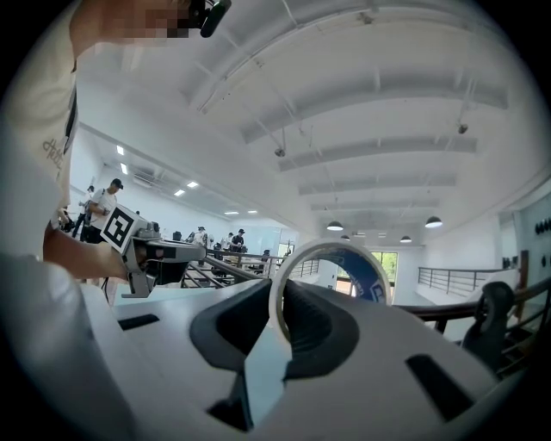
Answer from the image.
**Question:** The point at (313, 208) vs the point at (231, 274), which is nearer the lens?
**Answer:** The point at (231, 274)

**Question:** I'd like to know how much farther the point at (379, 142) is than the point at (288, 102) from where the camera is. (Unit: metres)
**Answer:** Roughly 0.38 m

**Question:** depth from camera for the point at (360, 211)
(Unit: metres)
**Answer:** Roughly 5.51 m

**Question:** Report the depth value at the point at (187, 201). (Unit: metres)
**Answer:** Roughly 5.81 m

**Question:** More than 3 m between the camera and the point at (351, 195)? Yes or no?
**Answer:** Yes

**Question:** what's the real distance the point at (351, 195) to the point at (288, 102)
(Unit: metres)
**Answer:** Roughly 4.04 m

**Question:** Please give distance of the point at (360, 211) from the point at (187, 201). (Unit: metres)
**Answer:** Roughly 8.46 m

